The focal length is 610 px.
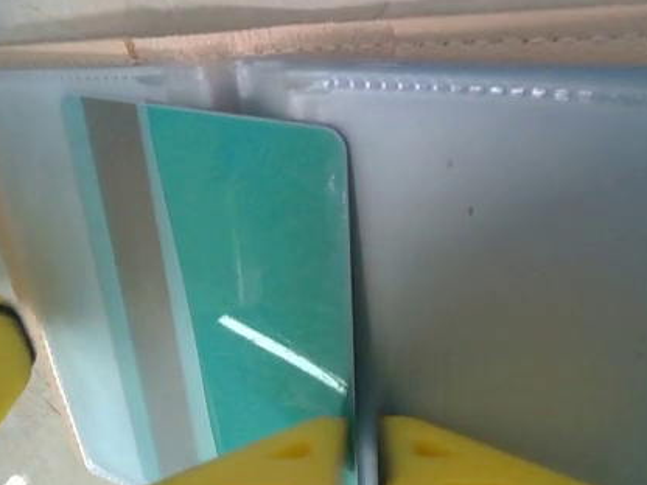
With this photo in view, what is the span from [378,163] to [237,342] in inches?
1.75

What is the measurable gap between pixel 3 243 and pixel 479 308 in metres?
0.116

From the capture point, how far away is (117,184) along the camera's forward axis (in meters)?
0.110

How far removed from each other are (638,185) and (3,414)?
117 millimetres

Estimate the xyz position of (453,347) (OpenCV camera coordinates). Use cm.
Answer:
(1.8, 1.5, 8.6)

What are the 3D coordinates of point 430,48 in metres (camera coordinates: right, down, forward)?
(0.013, -0.024, 0.073)

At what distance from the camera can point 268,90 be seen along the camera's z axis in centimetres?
8.6

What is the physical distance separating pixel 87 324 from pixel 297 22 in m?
0.087

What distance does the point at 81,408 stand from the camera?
0.157 metres

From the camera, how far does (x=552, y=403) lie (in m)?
0.082

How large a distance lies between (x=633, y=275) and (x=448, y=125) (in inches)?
1.10

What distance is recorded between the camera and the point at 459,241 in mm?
79

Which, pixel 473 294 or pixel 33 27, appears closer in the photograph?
pixel 473 294

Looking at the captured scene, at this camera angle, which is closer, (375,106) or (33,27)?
(375,106)

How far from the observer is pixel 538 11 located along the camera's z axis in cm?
6.5

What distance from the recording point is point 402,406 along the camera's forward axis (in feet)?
0.311

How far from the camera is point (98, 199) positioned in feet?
0.377

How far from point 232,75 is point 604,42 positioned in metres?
0.051

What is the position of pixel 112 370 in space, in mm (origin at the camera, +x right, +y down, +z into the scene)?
(-46, 28, 138)

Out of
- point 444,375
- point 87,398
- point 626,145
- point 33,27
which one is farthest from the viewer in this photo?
point 87,398

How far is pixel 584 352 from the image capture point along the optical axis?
7.6cm

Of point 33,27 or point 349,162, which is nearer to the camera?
point 349,162

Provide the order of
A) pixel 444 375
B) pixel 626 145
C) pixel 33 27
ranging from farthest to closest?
pixel 33 27
pixel 444 375
pixel 626 145
